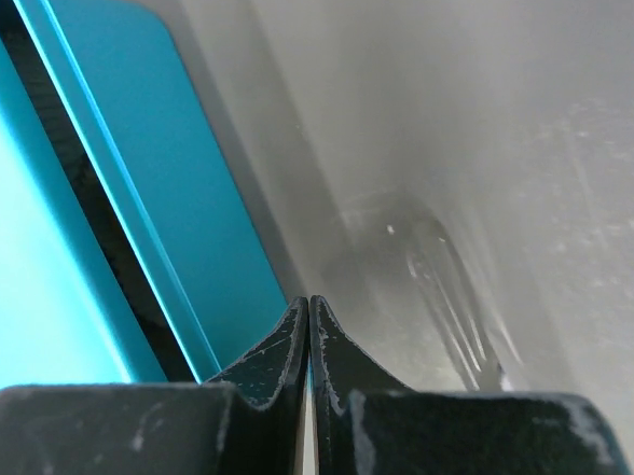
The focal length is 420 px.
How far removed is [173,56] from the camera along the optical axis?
0.520 ft

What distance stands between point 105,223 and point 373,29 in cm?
10.3

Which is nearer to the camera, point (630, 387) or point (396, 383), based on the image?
point (396, 383)

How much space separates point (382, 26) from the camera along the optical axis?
13.8 centimetres

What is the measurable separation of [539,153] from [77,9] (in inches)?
5.63

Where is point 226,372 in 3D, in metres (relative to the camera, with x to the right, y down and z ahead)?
(-0.018, 0.027, 0.083)

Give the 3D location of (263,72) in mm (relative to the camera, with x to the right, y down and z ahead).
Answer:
(-20, -61, 156)

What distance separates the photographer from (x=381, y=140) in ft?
0.482

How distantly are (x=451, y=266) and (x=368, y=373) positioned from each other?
7.8cm

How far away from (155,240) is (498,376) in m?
0.127

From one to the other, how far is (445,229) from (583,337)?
58mm

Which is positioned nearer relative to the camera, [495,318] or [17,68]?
[17,68]

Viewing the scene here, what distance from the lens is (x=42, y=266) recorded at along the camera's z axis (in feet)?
0.388

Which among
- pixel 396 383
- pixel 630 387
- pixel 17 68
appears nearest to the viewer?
pixel 396 383

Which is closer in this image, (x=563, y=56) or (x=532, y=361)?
(x=563, y=56)

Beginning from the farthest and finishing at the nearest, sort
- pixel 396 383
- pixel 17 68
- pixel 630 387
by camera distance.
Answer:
pixel 630 387, pixel 17 68, pixel 396 383

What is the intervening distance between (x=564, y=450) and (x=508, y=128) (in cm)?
12.0

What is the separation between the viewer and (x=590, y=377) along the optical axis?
140 mm

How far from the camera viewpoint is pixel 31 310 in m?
0.127

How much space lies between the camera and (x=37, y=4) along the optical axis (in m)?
0.111

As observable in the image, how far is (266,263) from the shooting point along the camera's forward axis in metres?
0.169

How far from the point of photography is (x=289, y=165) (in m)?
0.162

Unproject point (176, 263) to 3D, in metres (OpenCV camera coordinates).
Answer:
(-0.041, 0.007, 0.122)
